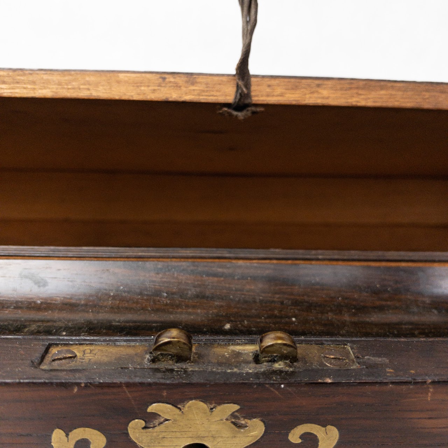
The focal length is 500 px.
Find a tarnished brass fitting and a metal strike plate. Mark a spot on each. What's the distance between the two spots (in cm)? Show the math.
Tarnished brass fitting: pixel (277, 347), depth: about 10.2 cm
Metal strike plate: pixel (198, 358), depth: about 10.4 cm
Offset in the image plane: about 1.6 cm
Depth offset = 10.4 - 10.2 = 0.2 cm
Total distance = sqrt(offset in the image plane^2 + depth offset^2) = sqrt(1.6^2 + 0.2^2) = 1.6 cm
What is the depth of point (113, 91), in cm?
10.4
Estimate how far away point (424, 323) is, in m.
0.122
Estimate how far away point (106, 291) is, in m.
0.126
